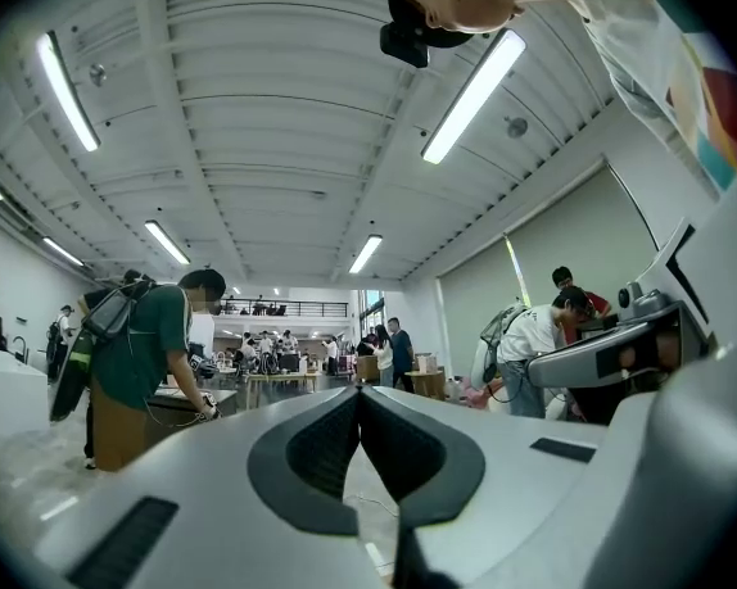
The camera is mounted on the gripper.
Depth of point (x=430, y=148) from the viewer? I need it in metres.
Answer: Roughly 1.28 m from the viewpoint.
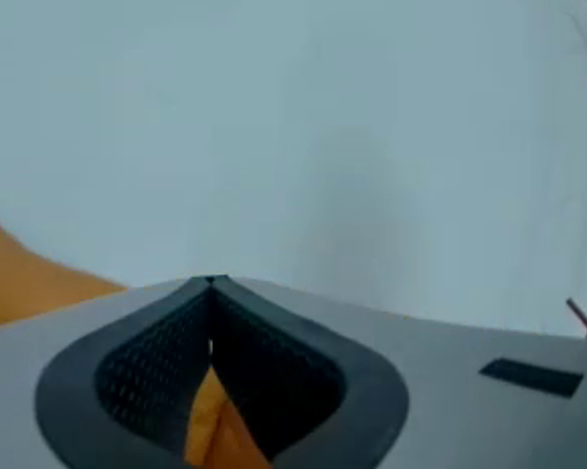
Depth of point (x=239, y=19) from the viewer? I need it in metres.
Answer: Roughly 0.45 m from the viewpoint.
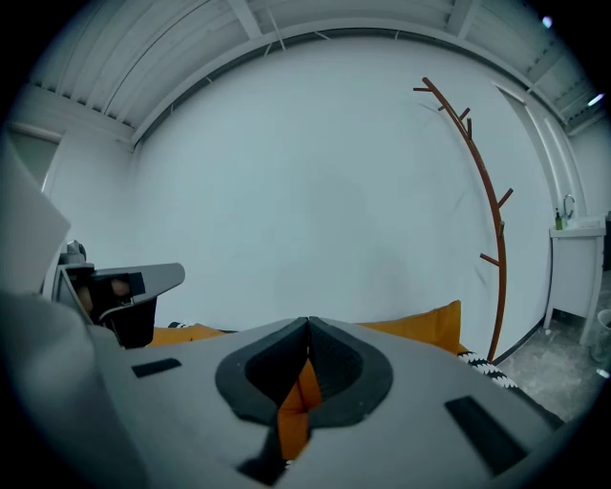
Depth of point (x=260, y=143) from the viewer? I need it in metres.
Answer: Roughly 0.60 m from the viewpoint.
